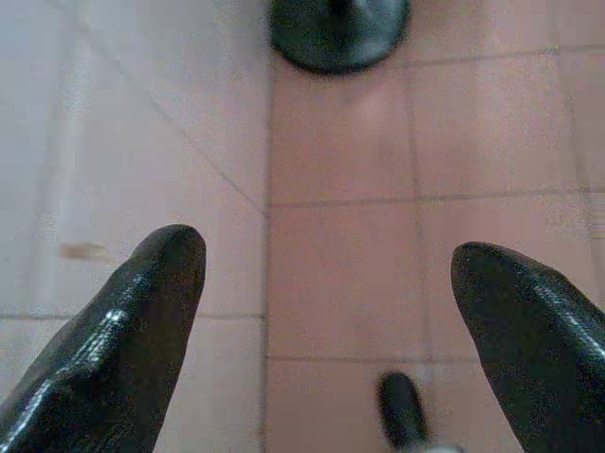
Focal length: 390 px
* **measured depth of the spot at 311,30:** 84.2 centimeters
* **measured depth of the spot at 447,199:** 71.9 centimeters
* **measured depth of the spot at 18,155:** 21.8 centimeters
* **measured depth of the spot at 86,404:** 5.4 centimeters
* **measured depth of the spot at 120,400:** 6.0 centimeters
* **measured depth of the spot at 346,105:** 81.4 centimeters
